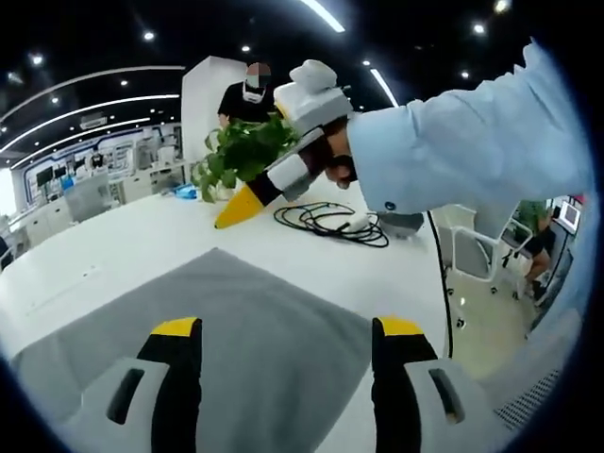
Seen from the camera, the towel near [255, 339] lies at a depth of 21cm.
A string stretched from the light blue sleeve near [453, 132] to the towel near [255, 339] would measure 30cm.
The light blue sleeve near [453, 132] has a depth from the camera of 12cm.
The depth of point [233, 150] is 51cm.
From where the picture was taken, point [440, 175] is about 13cm away.
